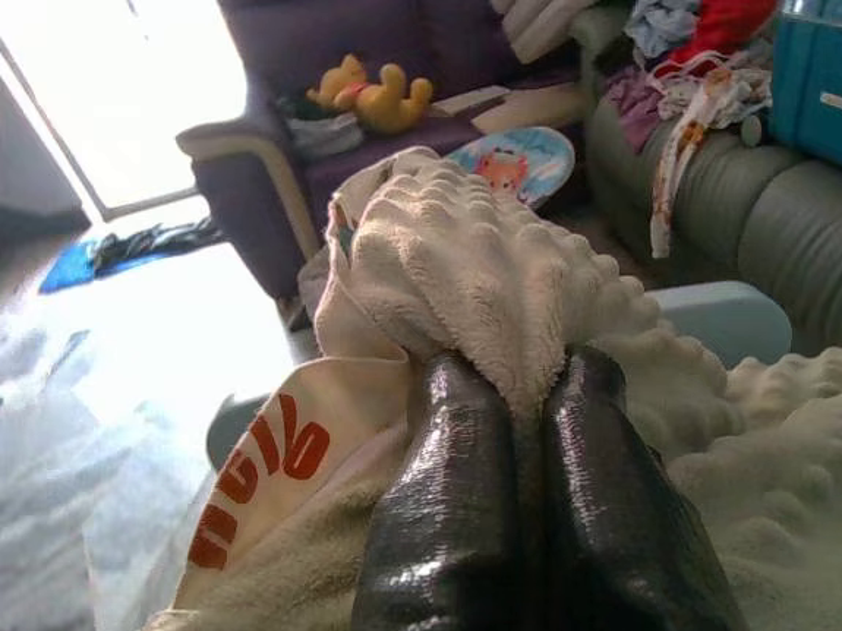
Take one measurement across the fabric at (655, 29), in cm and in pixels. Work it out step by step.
Physical size ≈ 14.1 cm
Endpoints: (624, 29), (693, 29)
Size in the image = 693 - 624 = 69 px
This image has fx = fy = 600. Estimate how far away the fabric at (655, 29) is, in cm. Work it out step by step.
Depth = focal length * physical size / size in the image = 600 * 14.1 / 69 = 122.6 cm
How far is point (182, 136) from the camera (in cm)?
131.9
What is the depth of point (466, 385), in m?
0.078
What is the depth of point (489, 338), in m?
0.086
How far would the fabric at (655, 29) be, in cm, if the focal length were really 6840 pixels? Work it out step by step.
Depth = focal length * physical size / size in the image = 6840 * 14.1 / 69 = 1397.7 cm
